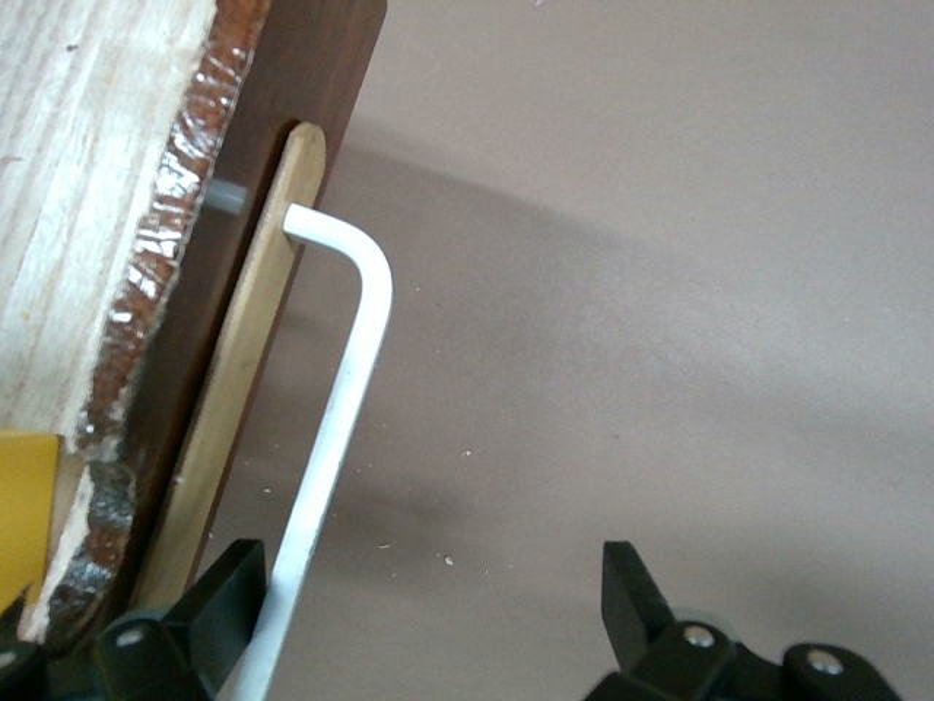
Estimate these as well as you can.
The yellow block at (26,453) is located 11.2 cm from the end effector's fingertips.
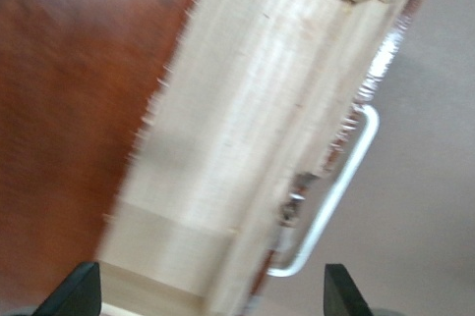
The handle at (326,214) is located 17.6 cm from the end effector's fingertips.
